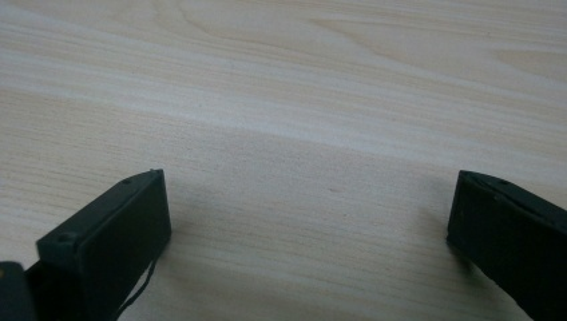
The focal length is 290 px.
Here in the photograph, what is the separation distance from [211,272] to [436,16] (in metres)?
0.16

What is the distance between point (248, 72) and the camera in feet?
0.43

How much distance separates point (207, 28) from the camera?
0.472 ft

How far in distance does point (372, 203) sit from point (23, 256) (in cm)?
11.9

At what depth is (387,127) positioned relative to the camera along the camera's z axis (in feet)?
0.39

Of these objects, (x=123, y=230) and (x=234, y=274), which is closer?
(x=123, y=230)

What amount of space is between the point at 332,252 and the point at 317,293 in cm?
1.4

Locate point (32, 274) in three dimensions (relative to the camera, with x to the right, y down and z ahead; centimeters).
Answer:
(-4.5, 2.0, 5.2)

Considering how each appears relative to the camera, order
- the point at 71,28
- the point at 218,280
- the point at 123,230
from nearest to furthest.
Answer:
1. the point at 123,230
2. the point at 218,280
3. the point at 71,28

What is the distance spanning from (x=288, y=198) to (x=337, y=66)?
0.224 ft

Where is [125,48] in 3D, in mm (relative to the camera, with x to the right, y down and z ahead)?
(-75, -54, 138)

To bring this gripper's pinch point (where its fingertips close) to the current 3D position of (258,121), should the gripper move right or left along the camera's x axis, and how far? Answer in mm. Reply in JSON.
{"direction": "left", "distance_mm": 19}

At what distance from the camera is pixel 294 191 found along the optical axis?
0.348 ft

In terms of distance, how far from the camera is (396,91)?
0.417 feet

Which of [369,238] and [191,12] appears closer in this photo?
[369,238]

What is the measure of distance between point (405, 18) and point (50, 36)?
178 mm

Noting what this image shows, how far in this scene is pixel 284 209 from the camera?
10.3cm

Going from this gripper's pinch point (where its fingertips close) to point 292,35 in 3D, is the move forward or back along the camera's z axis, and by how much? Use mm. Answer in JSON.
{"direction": "forward", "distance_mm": 30}

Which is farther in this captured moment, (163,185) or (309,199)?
(309,199)

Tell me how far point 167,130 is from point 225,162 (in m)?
0.03

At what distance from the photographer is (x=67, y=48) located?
13.7 centimetres

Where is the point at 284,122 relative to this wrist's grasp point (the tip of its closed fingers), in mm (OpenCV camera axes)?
(-8, -24, 7)

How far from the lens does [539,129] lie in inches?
4.69

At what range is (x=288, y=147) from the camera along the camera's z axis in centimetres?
11.4

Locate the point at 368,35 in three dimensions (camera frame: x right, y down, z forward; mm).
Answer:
(43, -62, 143)

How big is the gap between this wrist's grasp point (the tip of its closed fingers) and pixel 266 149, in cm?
2.0

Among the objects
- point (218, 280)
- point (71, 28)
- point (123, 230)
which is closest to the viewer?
point (123, 230)
